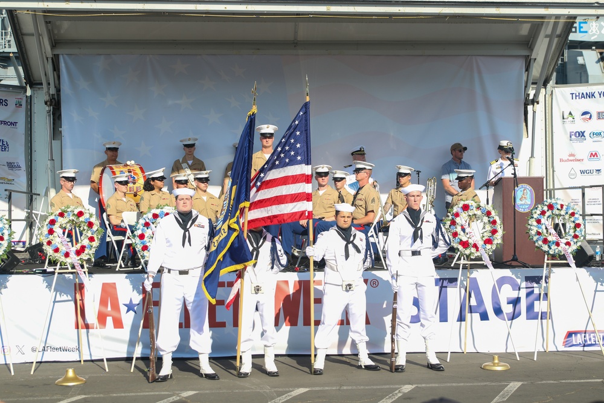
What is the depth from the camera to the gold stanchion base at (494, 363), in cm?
890.6
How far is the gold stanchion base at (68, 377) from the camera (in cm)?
830.5
